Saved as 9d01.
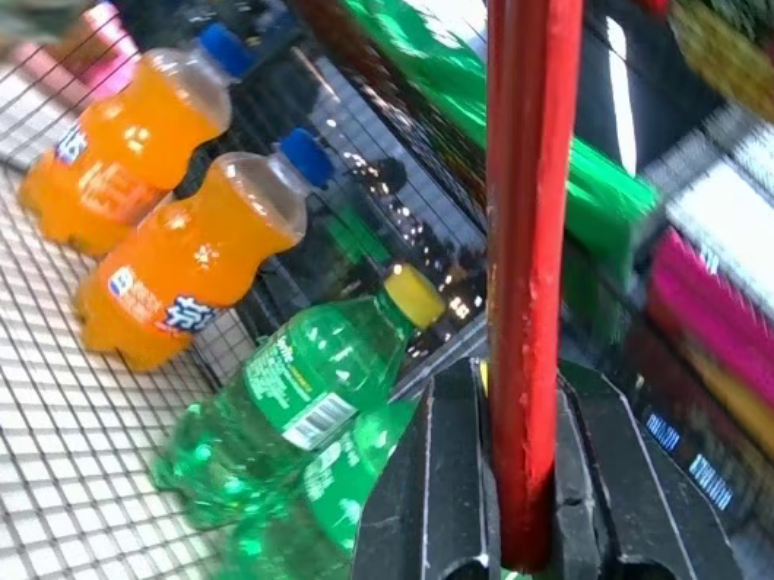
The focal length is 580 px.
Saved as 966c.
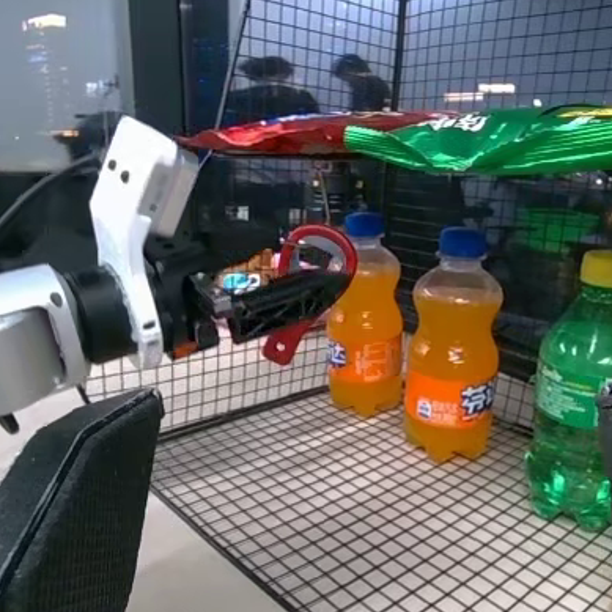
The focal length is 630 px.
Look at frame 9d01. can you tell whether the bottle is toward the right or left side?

Left.

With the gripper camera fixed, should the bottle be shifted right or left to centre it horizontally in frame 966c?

Left.

